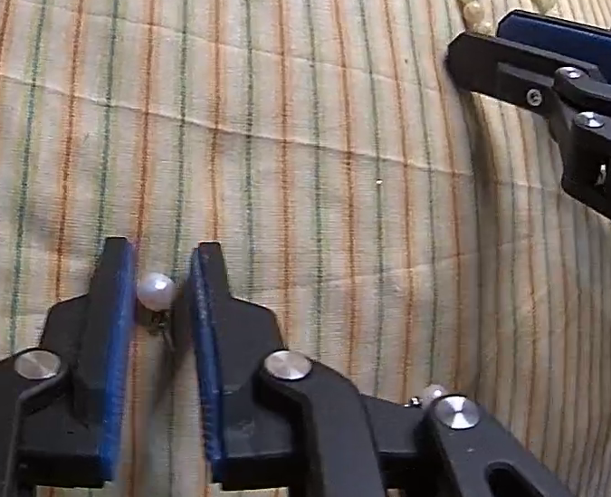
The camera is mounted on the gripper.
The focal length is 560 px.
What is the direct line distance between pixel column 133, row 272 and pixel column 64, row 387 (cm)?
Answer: Approx. 4.3 centimetres
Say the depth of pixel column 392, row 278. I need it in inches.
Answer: Approx. 6.1 inches
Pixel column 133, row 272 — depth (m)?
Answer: Approx. 0.114 metres
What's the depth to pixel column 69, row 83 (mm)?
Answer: Approx. 117 millimetres
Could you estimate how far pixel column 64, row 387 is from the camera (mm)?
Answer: Approx. 74 millimetres
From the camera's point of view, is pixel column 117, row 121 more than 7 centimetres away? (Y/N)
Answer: Y
